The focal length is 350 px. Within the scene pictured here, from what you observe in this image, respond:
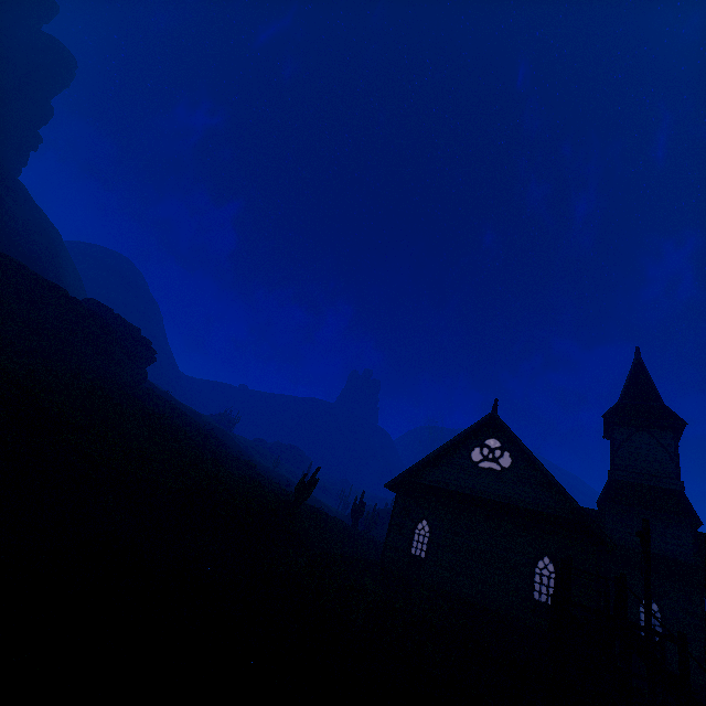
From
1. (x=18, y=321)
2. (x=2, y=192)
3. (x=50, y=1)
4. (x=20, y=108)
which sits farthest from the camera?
(x=50, y=1)

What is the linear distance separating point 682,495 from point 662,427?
3.93 meters

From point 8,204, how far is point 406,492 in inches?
2396

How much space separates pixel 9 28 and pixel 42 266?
40.1 meters

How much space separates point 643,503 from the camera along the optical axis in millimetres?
19891

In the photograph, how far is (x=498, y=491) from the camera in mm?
18547

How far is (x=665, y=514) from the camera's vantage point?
1908 cm

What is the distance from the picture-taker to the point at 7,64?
51.5 metres

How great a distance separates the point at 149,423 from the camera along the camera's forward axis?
21484 mm

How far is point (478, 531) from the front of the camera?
1806 cm

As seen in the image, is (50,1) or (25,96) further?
(50,1)

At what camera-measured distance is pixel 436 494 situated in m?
19.8

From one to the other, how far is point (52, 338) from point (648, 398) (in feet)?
133

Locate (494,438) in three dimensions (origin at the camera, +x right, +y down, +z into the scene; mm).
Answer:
(8025, 4840, 19984)

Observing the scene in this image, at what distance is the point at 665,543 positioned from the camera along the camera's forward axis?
61.4 ft

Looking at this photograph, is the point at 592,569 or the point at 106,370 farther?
the point at 106,370

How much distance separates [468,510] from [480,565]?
2.54 m

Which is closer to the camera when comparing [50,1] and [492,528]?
[492,528]

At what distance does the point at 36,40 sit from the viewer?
55.8 m

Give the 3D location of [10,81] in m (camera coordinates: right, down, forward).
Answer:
(-50.46, -40.06, 52.00)

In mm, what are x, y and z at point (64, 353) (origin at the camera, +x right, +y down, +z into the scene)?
(-21043, 40, 25750)

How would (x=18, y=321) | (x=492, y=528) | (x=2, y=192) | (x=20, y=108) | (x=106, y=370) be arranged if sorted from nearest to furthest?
(x=492, y=528), (x=18, y=321), (x=106, y=370), (x=2, y=192), (x=20, y=108)

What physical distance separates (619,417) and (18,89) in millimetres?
85724
